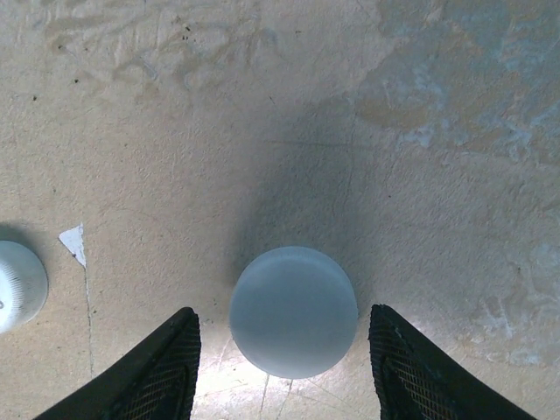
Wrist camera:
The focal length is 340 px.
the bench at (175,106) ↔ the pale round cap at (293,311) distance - 3 in
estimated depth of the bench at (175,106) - 4 in
